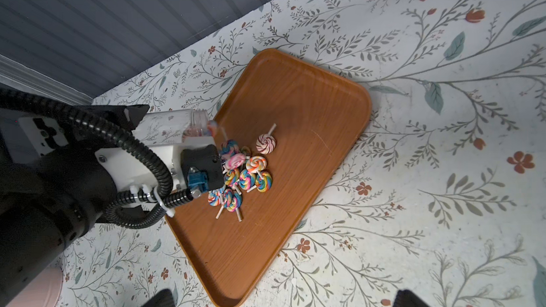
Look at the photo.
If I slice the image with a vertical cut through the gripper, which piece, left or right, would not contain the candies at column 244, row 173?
Right
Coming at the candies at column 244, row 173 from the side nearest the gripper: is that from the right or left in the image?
Right
